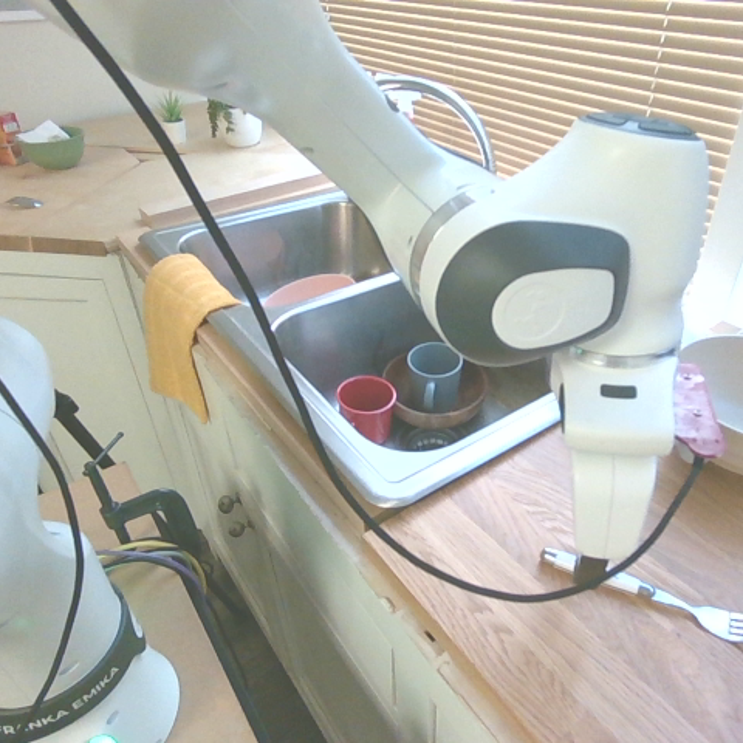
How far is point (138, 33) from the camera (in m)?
0.22
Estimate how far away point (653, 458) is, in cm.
36.5
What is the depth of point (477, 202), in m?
0.33
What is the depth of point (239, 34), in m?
0.24
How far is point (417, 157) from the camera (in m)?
0.39
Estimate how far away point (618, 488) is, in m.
0.36
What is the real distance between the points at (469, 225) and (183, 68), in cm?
14.9
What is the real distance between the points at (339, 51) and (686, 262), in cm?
22.7
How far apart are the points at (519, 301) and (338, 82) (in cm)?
16.2
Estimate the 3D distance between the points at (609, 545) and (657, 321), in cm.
14.3
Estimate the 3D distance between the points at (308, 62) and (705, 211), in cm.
23.1
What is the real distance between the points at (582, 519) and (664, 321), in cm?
13.1
